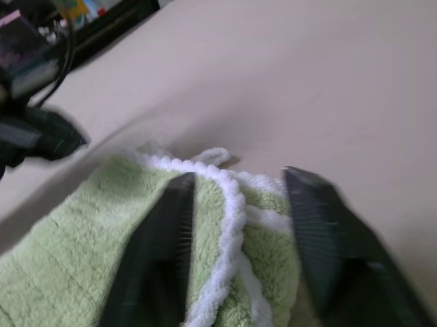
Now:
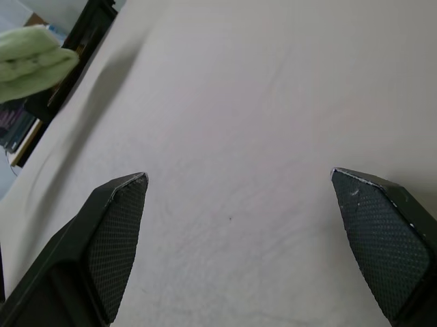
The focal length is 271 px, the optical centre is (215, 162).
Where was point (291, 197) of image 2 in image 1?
hidden
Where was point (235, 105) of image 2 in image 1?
[276, 120]
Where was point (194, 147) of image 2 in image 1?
[226, 142]
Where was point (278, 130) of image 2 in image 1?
[315, 152]
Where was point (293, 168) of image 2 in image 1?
hidden
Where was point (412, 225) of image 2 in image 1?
on the gripper
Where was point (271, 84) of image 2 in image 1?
[317, 113]
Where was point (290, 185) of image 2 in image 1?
hidden
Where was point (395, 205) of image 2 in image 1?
on the gripper
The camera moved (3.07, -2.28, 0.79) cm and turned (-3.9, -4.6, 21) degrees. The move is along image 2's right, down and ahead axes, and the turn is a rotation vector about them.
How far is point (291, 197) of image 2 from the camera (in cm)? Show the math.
Same point in image 1: hidden, so can't triangulate
Estimated depth: about 12.4 cm
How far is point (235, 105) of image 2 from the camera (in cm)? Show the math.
Same point in image 1: (276, 120)
Lens distortion: small
Corrected for the turn = (276, 120) rotated by (3.9, 4.6, -21) degrees = (277, 76)
Shift in x = 277 - 235 = 42 px
Pixels from centre = 277 - 215 = 62 px
Depth = (focal length * move right - pixels from centre * move ahead) / shift = (271 * 3.07 - 62 * 0.79) / 42 = (831.97 - 48.98) / 42 = 782.99 / 42 = 18.6 cm
